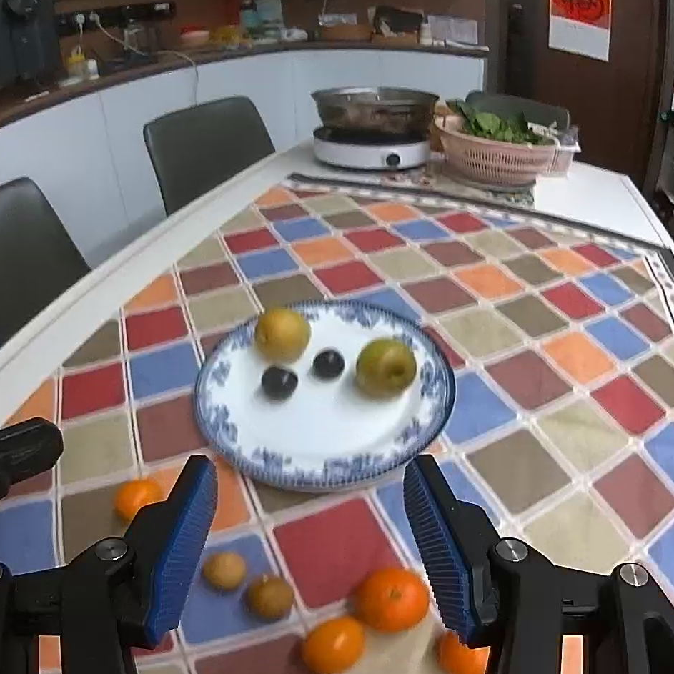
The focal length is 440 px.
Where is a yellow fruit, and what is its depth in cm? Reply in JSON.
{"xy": [281, 329], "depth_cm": 37.9}
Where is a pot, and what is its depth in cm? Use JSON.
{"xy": [384, 110], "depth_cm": 70.8}
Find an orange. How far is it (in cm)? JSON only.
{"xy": [393, 600], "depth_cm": 20.8}
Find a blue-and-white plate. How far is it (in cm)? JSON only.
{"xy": [329, 436], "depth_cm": 33.6}
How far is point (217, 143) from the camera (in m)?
0.961
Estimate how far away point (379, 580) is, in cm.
22.0
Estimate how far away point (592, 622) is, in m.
0.062
